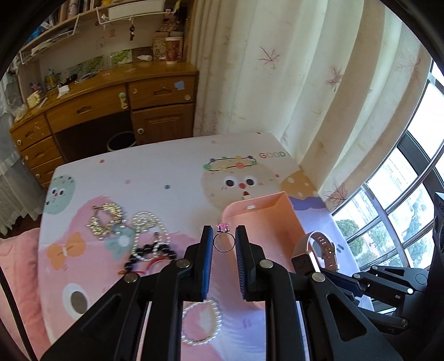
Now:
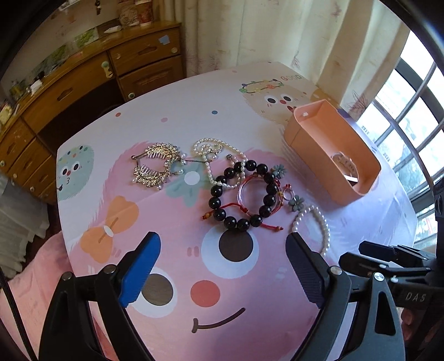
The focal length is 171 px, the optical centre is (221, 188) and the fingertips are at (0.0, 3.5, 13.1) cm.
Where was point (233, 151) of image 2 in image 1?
[161, 230]
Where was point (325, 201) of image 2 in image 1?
[233, 299]
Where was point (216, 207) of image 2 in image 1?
[129, 270]
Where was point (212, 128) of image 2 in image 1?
[158, 202]
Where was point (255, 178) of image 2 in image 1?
[167, 260]
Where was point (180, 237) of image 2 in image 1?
[102, 278]
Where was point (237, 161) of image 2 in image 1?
[158, 241]
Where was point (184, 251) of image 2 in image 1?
[101, 288]
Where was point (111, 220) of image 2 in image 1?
[68, 245]
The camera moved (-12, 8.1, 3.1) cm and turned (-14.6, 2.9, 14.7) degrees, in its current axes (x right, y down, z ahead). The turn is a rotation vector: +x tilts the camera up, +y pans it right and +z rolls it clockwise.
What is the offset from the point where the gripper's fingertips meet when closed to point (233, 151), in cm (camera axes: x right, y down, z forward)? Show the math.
In image 1: (161, 230)
Lens distortion: small
Without the rotation = (161, 230) rotated by (14.6, -2.9, -14.7) degrees = (161, 201)
Disparity in x = 161 − 233 = -72 px
Pixels from centre = 161 − 221 = -60 px
Depth = (focal length × move right − pixels from centre × move ahead) ÷ disparity = (171 × (-12) − (-60) × 3.1) ÷ (-72) = (-2052 − (-186)) ÷ (-72) = -1866 ÷ (-72) = 25.9 cm
Right of the camera = (x − centre x) × depth ÷ focal length = (233 − 221) × 25.9 ÷ 171 = 1.8 cm
Down from the camera = (y − centre y) × depth ÷ focal length = (151 − 188) × 25.9 ÷ 171 = -5.6 cm
From the fingertips = (right, down, depth) − fingertips = (1.8, -5.6, 25.9) − (0.0, 3.5, 13.1) = (1.8, -9.1, 12.8) cm
Would the fingertips close on that exact spot? no
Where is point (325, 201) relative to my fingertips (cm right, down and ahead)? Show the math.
In image 1: (233, 299)
Lens distortion: too large to triangulate
Estimated depth ≈ 22.4 cm
Right of the camera ≈ 15.8 cm
Down from the camera ≈ 1.9 cm
From the fingertips = (right, down, depth) − fingertips = (15.8, 1.9, 22.4) − (0.0, 3.5, 13.1) = (15.8, -1.6, 9.3) cm
Would the fingertips close on that exact spot? no
